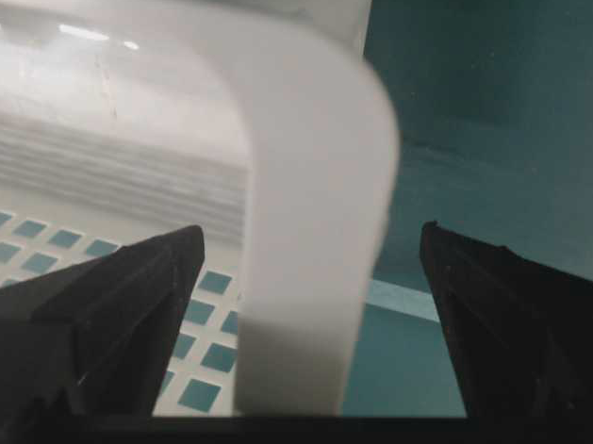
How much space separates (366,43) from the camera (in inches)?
8.14

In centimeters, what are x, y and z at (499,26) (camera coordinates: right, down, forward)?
(6.3, -6.1, 19.3)

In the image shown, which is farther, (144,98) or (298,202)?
(144,98)

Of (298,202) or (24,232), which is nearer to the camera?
(298,202)

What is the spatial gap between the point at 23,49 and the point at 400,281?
174 millimetres

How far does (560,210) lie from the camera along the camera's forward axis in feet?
0.717

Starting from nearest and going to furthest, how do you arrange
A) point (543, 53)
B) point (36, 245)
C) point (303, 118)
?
point (303, 118) < point (543, 53) < point (36, 245)

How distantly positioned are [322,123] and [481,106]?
0.152 m

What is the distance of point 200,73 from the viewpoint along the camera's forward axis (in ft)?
0.705

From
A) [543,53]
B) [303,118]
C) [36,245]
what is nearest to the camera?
[303,118]

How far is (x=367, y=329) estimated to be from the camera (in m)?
0.274

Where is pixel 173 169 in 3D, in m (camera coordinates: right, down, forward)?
(-0.048, -0.021, 0.241)

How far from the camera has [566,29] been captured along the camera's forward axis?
7.39 inches

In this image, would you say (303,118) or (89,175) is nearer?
(303,118)

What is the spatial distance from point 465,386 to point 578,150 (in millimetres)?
111

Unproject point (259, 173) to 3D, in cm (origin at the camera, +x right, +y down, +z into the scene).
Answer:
(-0.5, -0.6, 7.6)

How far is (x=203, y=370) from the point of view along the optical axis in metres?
0.195

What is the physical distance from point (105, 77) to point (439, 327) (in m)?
0.169

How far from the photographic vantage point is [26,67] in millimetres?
236

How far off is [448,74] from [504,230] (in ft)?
0.209

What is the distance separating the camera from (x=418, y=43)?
7.96 inches

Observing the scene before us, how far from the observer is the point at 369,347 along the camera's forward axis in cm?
27.9

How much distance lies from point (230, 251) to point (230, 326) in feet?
0.133
